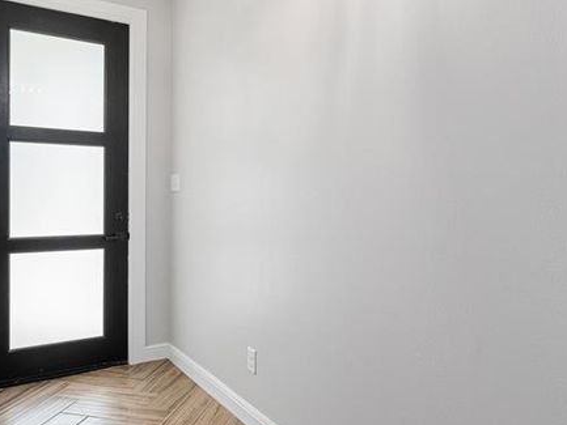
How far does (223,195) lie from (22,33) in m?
1.66

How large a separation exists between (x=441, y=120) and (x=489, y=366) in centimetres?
73

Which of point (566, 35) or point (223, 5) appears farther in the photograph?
point (223, 5)

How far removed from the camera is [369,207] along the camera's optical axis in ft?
5.73

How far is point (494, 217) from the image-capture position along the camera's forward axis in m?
1.35

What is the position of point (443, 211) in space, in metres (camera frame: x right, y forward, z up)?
(0.49, 1.48, 0.01)

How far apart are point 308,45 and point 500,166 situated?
3.48 ft

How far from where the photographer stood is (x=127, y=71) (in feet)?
10.7

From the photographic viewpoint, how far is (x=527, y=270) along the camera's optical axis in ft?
4.21

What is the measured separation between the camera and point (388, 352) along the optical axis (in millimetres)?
1683

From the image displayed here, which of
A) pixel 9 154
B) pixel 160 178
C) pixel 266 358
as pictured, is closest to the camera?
pixel 266 358

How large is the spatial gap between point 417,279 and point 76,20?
2773mm

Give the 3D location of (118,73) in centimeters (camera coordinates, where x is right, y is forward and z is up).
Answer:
(-115, 321, 96)

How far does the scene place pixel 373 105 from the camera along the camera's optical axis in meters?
1.72

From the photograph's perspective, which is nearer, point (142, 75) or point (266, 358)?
point (266, 358)

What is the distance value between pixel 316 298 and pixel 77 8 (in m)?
2.50

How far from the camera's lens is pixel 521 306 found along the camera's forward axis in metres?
1.30

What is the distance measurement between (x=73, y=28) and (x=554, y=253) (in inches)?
120

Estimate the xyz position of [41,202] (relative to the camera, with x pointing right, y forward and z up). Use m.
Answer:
(-1.57, 3.00, 0.07)

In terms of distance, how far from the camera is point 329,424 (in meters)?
1.96

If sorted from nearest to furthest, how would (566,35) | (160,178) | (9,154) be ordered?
(566,35)
(9,154)
(160,178)

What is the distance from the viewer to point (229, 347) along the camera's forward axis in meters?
2.70

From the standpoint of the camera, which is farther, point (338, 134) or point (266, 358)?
point (266, 358)
